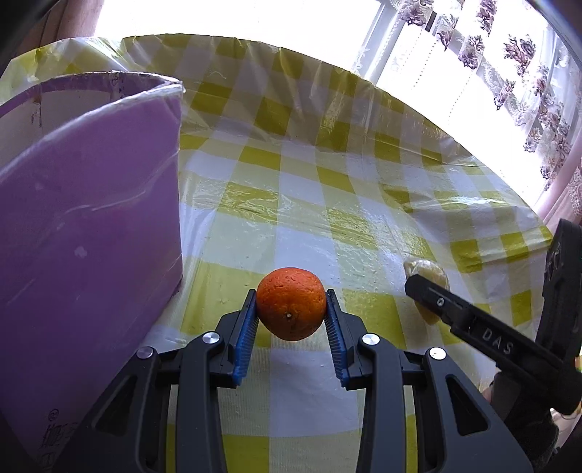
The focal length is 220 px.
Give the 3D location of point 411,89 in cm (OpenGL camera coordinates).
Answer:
(27.7, 35.5, -38.1)

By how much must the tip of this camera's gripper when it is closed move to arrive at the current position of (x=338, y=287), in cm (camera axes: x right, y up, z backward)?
(3.8, -0.3, -4.8)

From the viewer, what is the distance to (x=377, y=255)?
22.7 cm

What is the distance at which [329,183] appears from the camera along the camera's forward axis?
30.6 centimetres

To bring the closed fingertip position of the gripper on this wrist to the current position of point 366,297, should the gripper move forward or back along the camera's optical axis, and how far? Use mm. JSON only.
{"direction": "forward", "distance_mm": 51}

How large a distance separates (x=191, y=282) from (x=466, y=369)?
0.270m

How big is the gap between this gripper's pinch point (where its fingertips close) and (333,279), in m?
0.062

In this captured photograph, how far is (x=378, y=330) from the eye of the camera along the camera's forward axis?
0.525 ft

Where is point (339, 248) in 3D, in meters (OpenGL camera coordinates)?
(0.045, -0.007, -0.214)

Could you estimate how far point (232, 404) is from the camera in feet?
0.310

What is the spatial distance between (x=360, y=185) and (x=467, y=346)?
0.918ft

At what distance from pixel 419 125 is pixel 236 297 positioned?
0.471 metres

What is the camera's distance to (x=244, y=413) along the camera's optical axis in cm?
9.3

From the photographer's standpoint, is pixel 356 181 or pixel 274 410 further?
pixel 356 181

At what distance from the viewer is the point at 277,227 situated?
8.07 inches

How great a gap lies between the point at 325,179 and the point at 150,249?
0.269 metres

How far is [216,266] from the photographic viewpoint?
0.508 feet

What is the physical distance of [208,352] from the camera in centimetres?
6.6

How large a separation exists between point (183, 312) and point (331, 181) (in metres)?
0.261

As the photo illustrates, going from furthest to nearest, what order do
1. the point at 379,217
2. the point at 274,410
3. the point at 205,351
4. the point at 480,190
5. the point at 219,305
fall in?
the point at 480,190, the point at 379,217, the point at 219,305, the point at 274,410, the point at 205,351

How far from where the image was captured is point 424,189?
13.91 inches

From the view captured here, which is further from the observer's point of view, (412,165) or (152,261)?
(412,165)

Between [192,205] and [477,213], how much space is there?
0.427m

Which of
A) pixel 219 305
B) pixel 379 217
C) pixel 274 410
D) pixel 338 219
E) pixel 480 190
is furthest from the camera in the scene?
pixel 480 190

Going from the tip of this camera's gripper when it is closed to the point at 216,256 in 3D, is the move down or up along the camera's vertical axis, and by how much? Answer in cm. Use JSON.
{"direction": "up", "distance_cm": 2.4}

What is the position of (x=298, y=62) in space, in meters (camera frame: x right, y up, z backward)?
(0.009, 0.304, -0.292)

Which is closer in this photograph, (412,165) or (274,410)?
(274,410)
